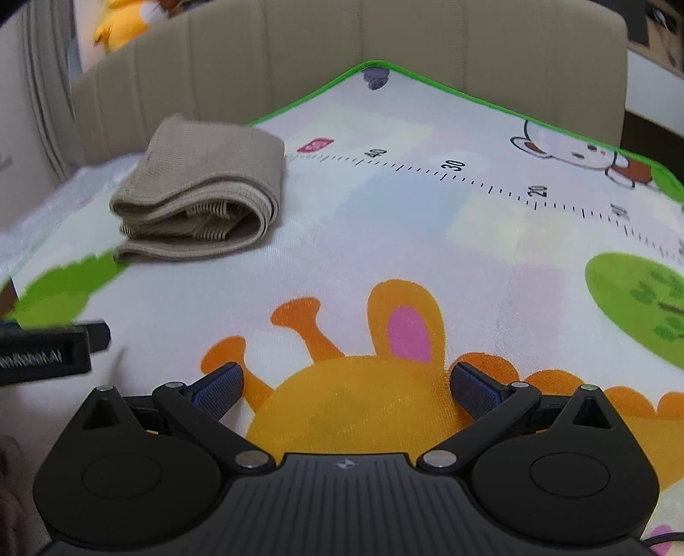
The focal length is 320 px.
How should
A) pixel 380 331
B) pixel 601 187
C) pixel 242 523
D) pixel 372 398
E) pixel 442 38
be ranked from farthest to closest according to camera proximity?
pixel 442 38
pixel 601 187
pixel 380 331
pixel 372 398
pixel 242 523

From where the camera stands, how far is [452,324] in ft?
0.548

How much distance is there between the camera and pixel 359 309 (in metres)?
0.178

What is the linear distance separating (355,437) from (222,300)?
121mm

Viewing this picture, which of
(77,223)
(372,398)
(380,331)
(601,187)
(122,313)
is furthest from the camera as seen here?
(77,223)

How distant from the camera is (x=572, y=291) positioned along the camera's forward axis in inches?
7.15

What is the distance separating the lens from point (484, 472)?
0.165 feet

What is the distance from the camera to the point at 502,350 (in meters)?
0.154

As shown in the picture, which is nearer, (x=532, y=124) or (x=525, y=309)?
(x=525, y=309)

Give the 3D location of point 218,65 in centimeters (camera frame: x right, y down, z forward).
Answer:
(-25.8, -45.6, 48.3)

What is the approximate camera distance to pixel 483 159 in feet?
1.155

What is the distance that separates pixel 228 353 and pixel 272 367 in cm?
2.9

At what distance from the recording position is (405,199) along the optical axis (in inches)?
10.99

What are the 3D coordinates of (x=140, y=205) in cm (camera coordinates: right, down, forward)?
(-15.7, -6.7, 20.1)

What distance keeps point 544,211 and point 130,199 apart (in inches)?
14.16

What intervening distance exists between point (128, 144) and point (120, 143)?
0.107ft

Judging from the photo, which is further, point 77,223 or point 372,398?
point 77,223

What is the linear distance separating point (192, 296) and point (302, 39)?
518mm

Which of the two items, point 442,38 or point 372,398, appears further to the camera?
point 442,38

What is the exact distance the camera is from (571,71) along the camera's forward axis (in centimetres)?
36.2

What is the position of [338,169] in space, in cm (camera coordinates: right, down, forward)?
(-1.0, -14.2, 34.8)

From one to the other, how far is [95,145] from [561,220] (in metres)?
1.051

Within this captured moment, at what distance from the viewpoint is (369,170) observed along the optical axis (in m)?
0.338
